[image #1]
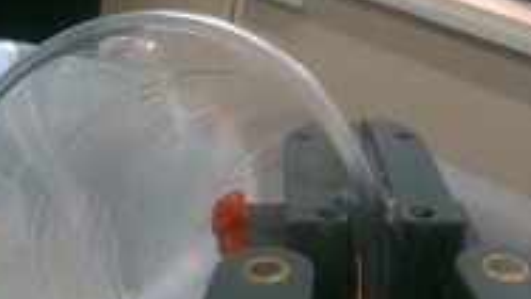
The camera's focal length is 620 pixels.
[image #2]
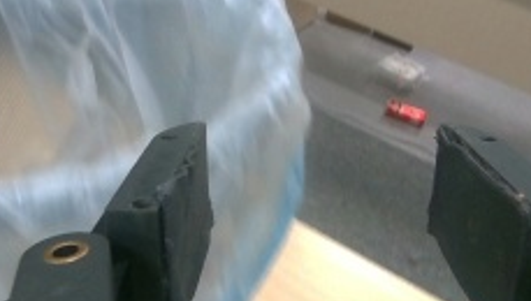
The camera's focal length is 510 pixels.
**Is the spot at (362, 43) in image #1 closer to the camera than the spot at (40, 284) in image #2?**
Nope.

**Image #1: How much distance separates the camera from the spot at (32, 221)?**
Approx. 0.5 feet.

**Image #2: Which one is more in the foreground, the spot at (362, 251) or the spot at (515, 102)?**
The spot at (362, 251).

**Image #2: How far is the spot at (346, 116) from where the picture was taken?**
Approx. 5.6 feet.

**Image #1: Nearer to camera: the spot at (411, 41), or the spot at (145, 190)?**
The spot at (145, 190).

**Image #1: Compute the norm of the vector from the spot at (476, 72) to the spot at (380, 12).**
Approx. 0.9 feet.

